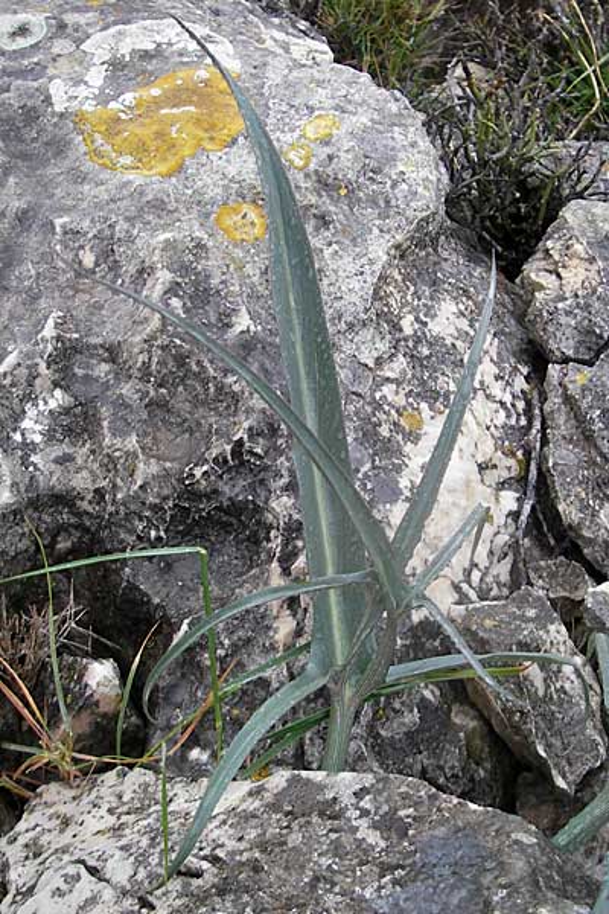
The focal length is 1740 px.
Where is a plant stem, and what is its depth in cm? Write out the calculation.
Location: (212, 657)
Endpoints: (203, 549), (218, 760)
Apparent size = sqrt((218 - 203)^2 + (760 - 549)^2) = 212 px
Physical size: about 8.2 cm
Depth = focal length * physical size / apparent size = 1740 * 8.2 / 212 = 67.3 cm
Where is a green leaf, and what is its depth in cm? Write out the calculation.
Location: (306, 387)
Endpoints: (188, 26), (343, 661)
Apparent size = sqrt((343 - 188)^2 + (661 - 26)^2) = 654 px
Physical size: about 25.7 cm
Depth = focal length * physical size / apparent size = 1740 * 25.7 / 654 = 68.4 cm
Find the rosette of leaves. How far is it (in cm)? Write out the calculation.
Location: (331, 520)
Endpoints: (178, 20), (343, 763)
Apparent size = sqrt((343 - 178)^2 + (763 - 20)^2) = 761 px
Physical size: about 29.8 cm
Depth = focal length * physical size / apparent size = 1740 * 29.8 / 761 = 68.1 cm
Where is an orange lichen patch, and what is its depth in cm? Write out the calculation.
Location: (162, 124)
Endpoints: (87, 147), (235, 102)
Apparent size = sqrt((235 - 87)^2 + (147 - 102)^2) = 155 px
Physical size: about 8.1 cm
Depth = focal length * physical size / apparent size = 1740 * 8.1 / 155 = 90.9 cm
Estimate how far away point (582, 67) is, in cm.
124.1
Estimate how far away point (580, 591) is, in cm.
83.8
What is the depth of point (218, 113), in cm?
92.4
